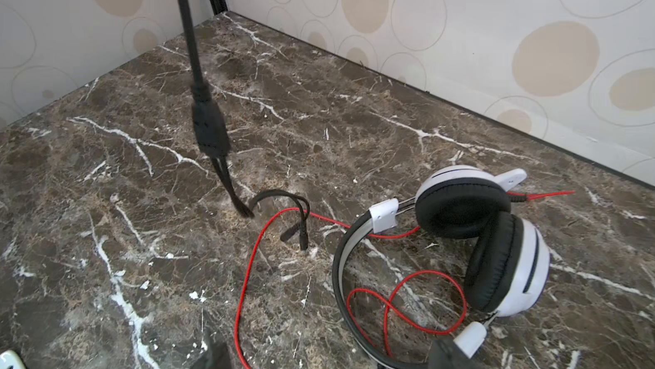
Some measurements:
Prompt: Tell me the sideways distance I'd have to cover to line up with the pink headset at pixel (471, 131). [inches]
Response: The camera can't see the pink headset from here.

Prompt: left or right of the jaws: the white headset at pixel (508, 258)
Response: Looks like right.

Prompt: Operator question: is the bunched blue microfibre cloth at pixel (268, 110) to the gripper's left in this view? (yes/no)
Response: There isn't a bunched blue microfibre cloth in this view.

